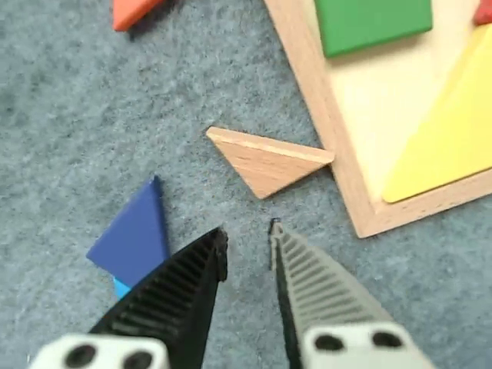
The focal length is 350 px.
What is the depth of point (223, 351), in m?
0.176
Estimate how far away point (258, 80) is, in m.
0.132
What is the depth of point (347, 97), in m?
0.129
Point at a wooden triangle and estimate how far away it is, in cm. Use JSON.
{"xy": [269, 161], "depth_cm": 13.2}
